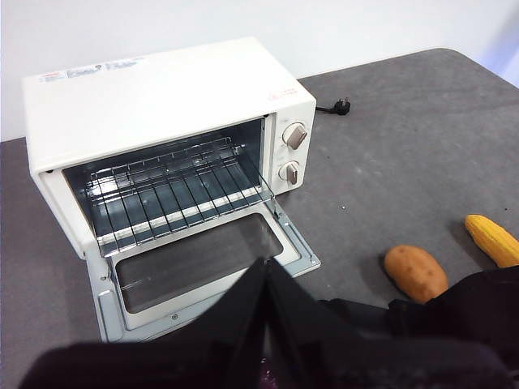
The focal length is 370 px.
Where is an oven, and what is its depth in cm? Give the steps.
Location: (163, 82)
Endpoints: (53, 213), (305, 170)
Size in pixels = √((305 − 53)² + (213 − 170)²) = 256 px
Actual size ≈ 36.4 cm
Distance from the camera = focal length × actual size ÷ size in pixels = 370 × 36.4 ÷ 256 = 52.6 cm
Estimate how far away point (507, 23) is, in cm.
114.5
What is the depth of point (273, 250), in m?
0.58
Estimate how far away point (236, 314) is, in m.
0.09
